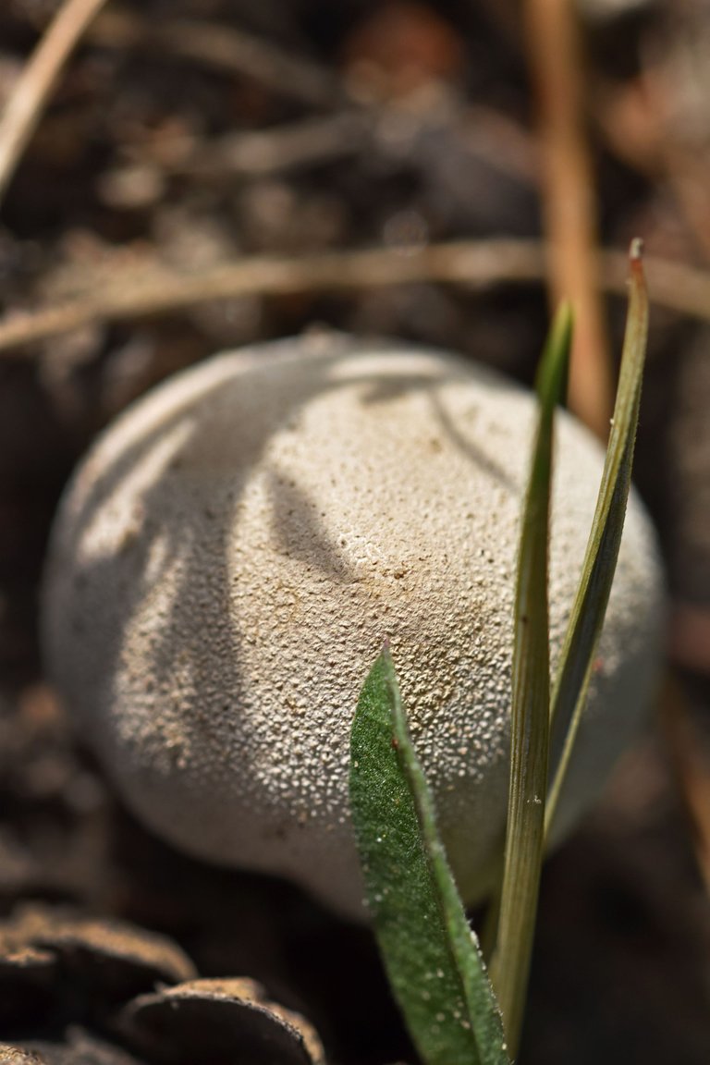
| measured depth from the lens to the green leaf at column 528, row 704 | 6.5 cm |
